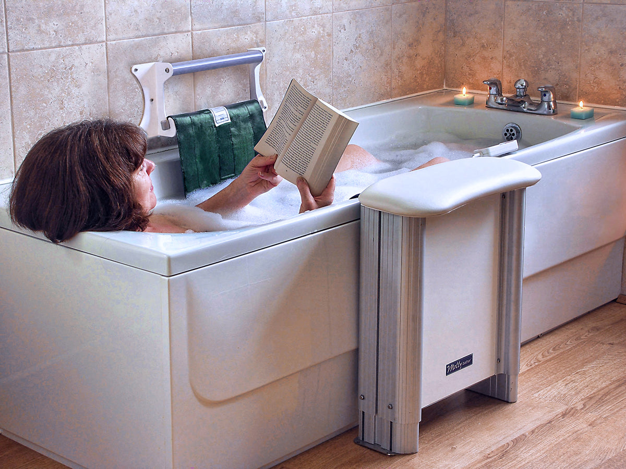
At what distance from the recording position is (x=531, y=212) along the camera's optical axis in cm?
210

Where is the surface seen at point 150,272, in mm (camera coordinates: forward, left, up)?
(1397, 280, -66)

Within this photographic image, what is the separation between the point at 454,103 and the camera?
2805 millimetres

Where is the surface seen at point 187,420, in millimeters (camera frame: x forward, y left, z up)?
(1464, 227, -336)

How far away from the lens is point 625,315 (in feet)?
8.12

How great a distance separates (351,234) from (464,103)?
1254 mm

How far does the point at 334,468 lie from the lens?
169 cm

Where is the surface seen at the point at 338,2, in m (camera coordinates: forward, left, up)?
(2.52, -0.08, 0.72)

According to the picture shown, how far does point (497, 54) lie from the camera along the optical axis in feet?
9.20

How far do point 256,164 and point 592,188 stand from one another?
997 mm

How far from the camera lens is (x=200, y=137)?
212 cm

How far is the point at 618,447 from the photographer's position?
175cm

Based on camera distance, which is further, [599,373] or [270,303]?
[599,373]

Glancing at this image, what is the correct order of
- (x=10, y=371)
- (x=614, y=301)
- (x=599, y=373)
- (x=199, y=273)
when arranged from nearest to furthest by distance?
(x=199, y=273), (x=10, y=371), (x=599, y=373), (x=614, y=301)

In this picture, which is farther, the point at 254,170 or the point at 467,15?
the point at 467,15

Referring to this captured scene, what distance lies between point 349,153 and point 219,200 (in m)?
0.59

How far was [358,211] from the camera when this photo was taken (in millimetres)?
1684

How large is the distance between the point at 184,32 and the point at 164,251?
37.6 inches

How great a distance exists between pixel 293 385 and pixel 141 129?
60 centimetres

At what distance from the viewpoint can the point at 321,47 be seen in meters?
2.51

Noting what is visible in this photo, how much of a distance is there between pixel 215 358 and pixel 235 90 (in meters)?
1.06

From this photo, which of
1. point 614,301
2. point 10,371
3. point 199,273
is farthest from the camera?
point 614,301

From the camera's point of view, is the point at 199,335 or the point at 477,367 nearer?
the point at 199,335
